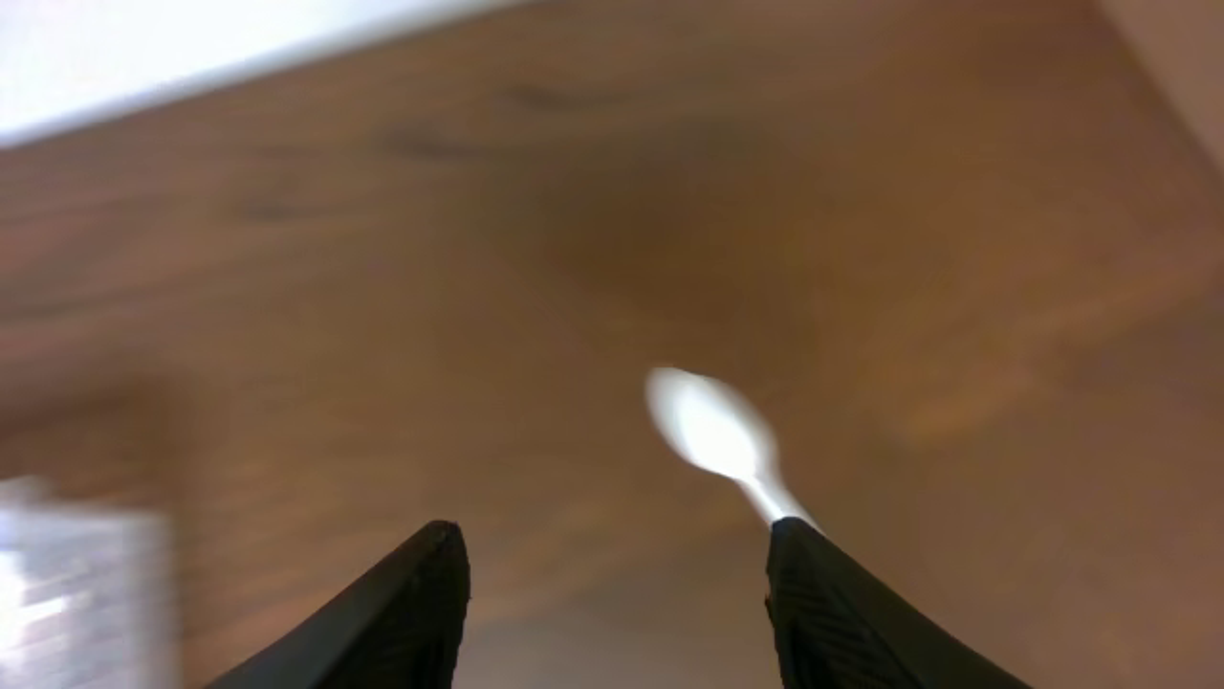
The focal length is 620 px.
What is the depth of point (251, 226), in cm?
34.3
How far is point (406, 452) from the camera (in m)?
0.313
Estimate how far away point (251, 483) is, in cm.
30.7
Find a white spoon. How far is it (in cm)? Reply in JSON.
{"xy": [712, 427], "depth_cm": 32.0}
